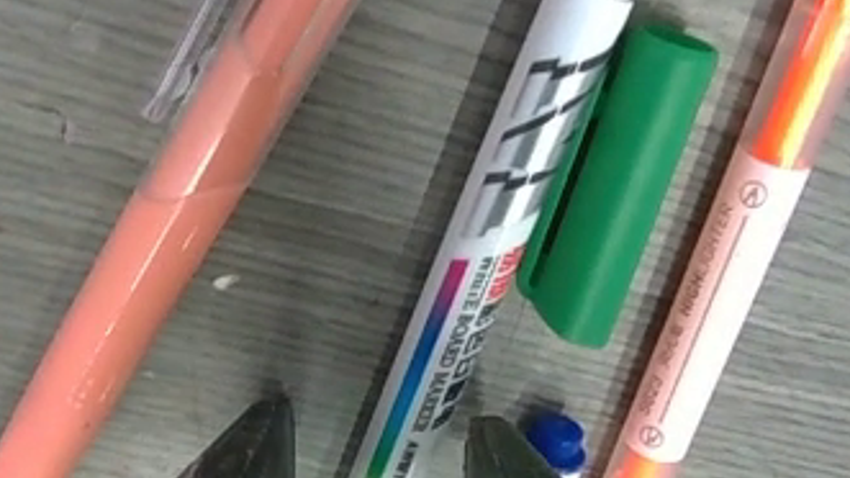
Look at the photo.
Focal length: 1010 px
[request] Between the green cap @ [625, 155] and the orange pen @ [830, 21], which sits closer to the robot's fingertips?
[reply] green cap
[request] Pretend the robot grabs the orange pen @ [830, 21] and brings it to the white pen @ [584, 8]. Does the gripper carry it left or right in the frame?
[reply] left
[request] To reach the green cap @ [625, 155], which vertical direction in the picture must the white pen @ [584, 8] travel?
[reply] down
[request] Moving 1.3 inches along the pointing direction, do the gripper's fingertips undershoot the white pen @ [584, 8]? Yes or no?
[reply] No.
